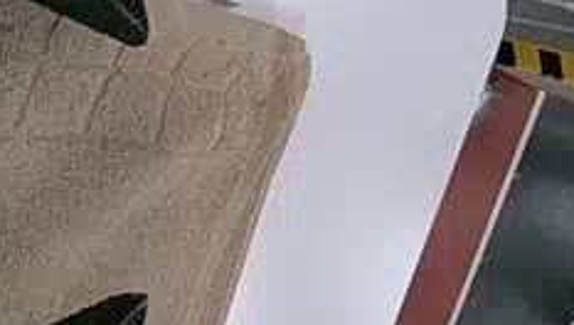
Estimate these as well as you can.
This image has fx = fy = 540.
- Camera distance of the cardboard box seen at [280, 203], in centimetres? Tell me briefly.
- I don't see a cardboard box.
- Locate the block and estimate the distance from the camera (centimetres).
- I don't see the block anywhere in the frame.
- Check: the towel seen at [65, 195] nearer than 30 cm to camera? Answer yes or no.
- yes
